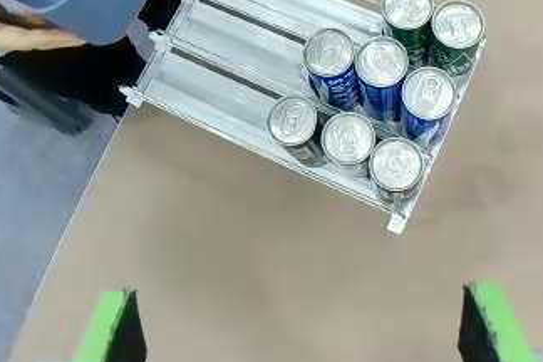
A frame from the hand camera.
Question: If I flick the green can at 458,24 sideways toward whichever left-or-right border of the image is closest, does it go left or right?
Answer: Right

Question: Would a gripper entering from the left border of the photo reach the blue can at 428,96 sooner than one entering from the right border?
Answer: No

